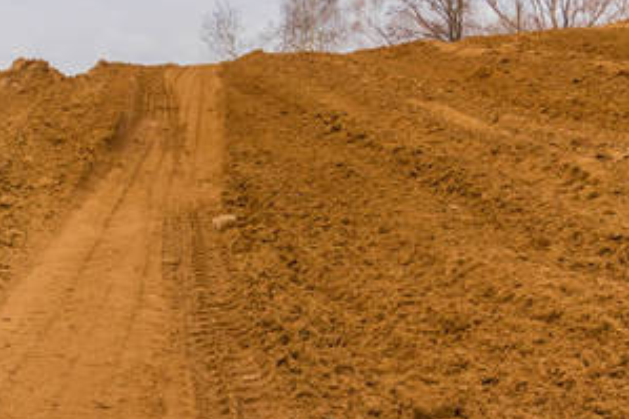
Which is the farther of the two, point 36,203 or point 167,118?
point 167,118

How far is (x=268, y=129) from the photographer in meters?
10.9

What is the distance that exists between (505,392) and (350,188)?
162 inches

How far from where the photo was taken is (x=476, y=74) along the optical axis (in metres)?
11.8

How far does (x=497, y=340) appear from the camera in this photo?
5.35 metres

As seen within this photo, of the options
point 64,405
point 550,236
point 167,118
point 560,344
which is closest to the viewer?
point 64,405

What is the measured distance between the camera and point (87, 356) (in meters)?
4.96

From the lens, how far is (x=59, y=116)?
11.2 meters

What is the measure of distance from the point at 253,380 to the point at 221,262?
2.11m

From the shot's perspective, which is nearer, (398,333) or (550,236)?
(398,333)

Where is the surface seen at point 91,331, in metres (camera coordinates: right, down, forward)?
(-1.48, 0.81, 5.31)

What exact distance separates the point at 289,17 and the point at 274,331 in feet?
130

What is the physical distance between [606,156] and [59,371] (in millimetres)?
5500

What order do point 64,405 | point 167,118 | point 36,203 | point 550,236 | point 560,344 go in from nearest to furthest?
point 64,405 < point 560,344 < point 550,236 < point 36,203 < point 167,118

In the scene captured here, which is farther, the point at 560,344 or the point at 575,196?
the point at 575,196

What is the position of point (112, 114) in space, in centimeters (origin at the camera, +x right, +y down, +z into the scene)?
(-281, -131, 1136)

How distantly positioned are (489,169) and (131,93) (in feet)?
21.2

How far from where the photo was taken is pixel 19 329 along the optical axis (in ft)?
17.3

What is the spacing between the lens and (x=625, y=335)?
5.16 metres

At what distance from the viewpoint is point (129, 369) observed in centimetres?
484

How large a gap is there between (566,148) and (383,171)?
5.82 ft

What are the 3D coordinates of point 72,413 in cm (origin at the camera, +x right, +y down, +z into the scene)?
(-130, 109, 426)

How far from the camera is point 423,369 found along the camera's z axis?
5.08 metres
